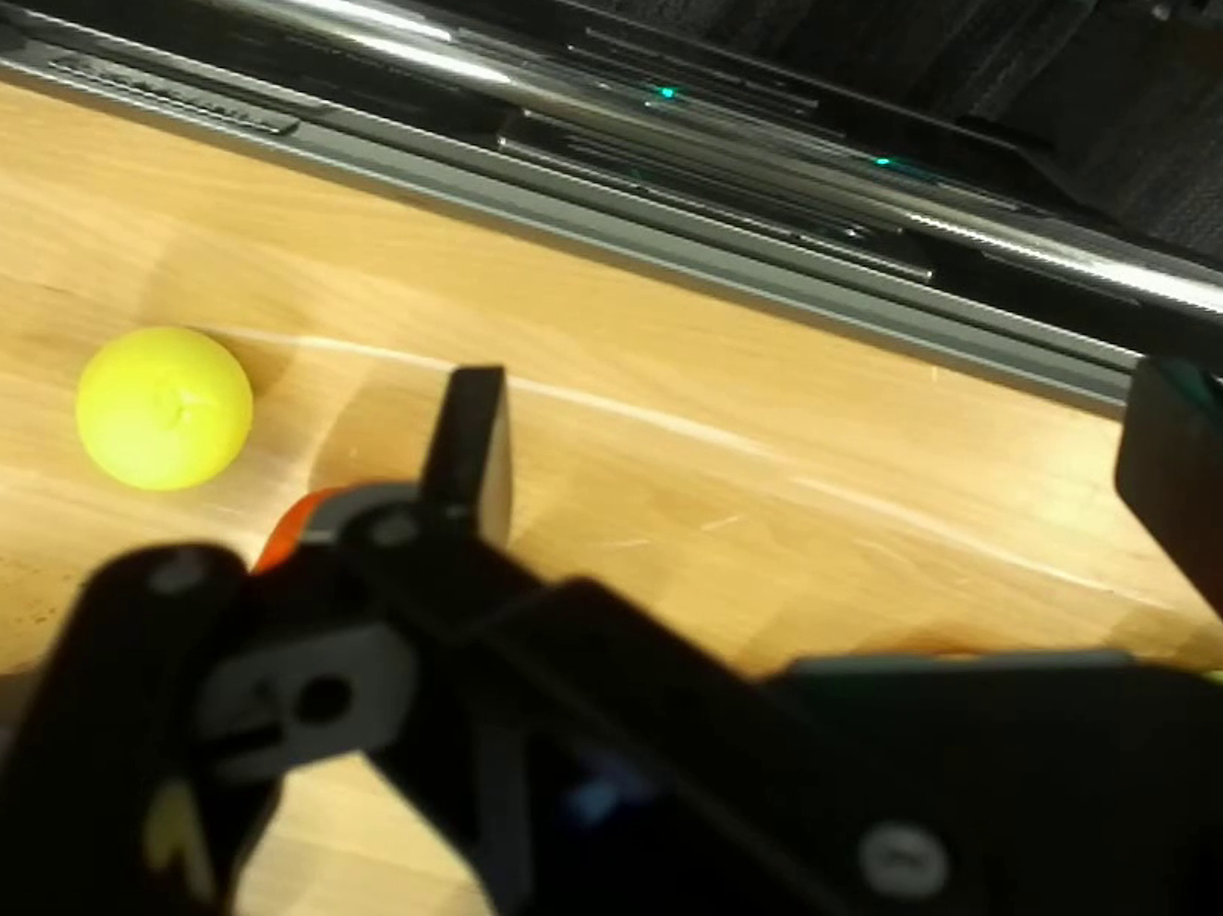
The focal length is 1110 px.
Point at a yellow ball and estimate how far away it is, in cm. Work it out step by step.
Position in the image: (163, 410)
Edges: (164, 328), (164, 489)
Apparent span = 489 - 328 = 161 px
Physical span ≈ 5.8 cm
Depth = focal length · physical span / apparent span = 1110 · 5.8 / 161 = 40.0 cm
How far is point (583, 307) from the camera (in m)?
0.424
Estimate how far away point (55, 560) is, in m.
0.481
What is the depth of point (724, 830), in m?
0.073
